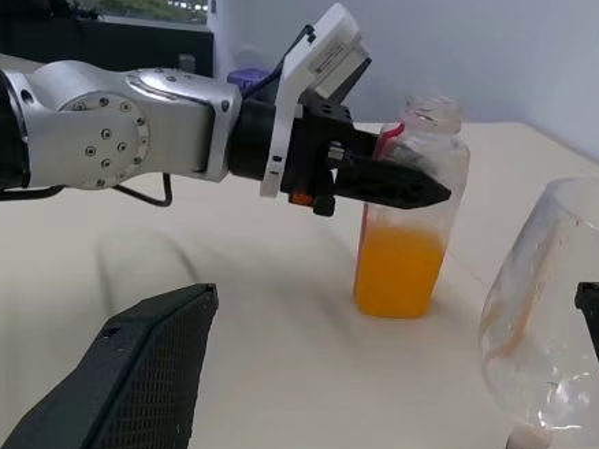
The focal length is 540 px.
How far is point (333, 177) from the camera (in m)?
0.328
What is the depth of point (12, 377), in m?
0.300
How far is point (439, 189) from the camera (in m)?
0.334
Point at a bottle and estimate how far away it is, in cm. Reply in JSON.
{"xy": [402, 242], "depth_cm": 35.0}
